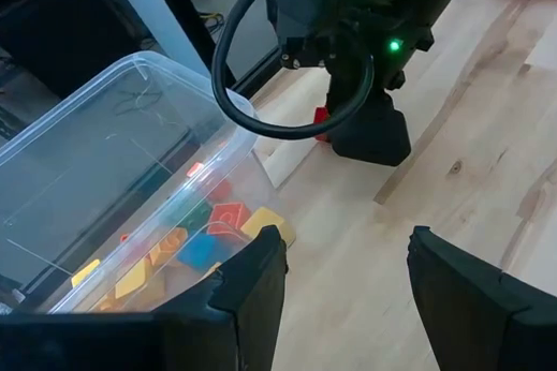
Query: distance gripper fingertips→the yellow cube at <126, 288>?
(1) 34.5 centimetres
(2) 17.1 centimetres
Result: 2
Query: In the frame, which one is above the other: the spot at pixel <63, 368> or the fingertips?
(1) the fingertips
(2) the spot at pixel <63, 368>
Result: 1
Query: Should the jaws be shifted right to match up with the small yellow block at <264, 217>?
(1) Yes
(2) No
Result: 2
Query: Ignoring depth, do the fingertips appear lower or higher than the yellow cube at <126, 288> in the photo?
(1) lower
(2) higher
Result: 2
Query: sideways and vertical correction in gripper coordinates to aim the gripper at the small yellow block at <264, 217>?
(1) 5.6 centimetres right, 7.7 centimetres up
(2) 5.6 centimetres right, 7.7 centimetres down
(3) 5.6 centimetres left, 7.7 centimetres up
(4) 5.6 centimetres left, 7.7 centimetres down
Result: 4
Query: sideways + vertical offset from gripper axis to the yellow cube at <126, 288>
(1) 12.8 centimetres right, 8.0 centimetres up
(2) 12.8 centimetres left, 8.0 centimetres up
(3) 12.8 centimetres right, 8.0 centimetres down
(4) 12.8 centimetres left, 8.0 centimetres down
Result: 4
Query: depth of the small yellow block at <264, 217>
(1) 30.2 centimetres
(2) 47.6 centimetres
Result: 1
